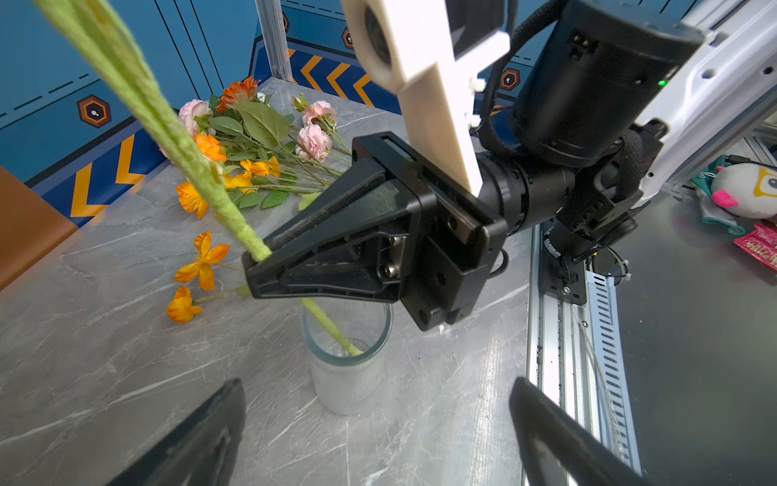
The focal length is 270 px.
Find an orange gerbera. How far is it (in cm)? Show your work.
Pixel: (241, 92)
Endpoints: (219, 101), (257, 86)
Size in pixels = √((257 - 219)² + (101 - 86)²) = 41 px
Actual size ≈ 7.1 cm
Depth = focal length × actual size / size in pixels = 270 × 7.1 / 41 = 46.8 cm
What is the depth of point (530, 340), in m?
0.399
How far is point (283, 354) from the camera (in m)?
0.364
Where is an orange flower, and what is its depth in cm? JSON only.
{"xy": [209, 257], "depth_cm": 36.1}
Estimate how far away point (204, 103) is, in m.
0.513
